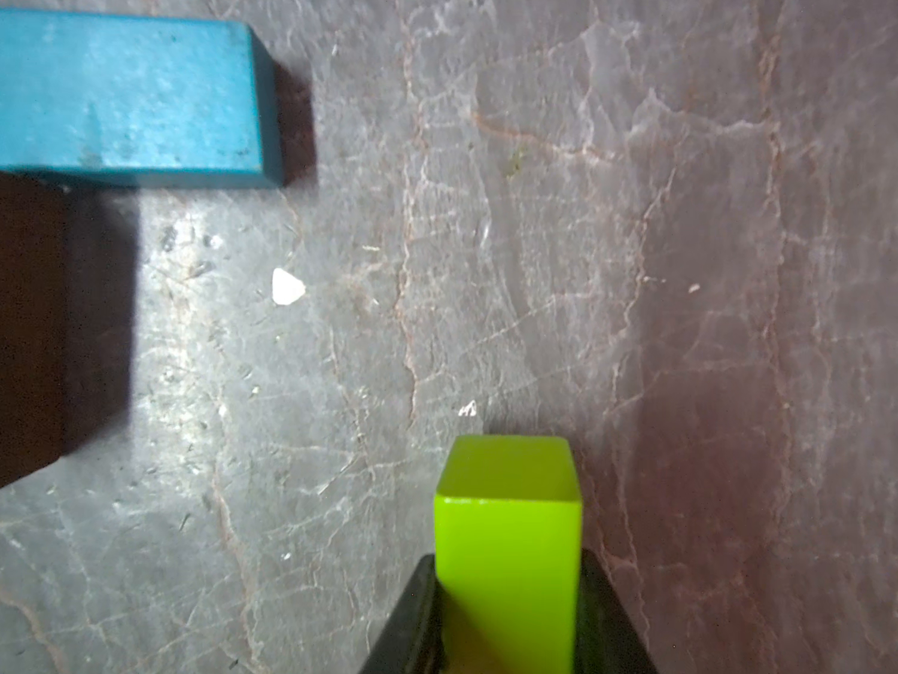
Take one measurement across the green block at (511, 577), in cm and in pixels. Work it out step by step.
Actual size ~ 2.8 cm
Edges: (437, 577), (578, 577)
Size in pixels = 578 - 437 = 141 px
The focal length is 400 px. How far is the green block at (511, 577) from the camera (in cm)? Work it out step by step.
Depth = focal length * actual size / size in pixels = 400 * 2.8 / 141 = 7.9 cm
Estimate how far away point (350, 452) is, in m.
0.118
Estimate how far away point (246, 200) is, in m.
0.104
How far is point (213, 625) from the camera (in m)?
0.118
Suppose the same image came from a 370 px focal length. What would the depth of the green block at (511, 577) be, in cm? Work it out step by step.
Depth = focal length * actual size / size in pixels = 370 * 2.8 / 141 = 7.3 cm
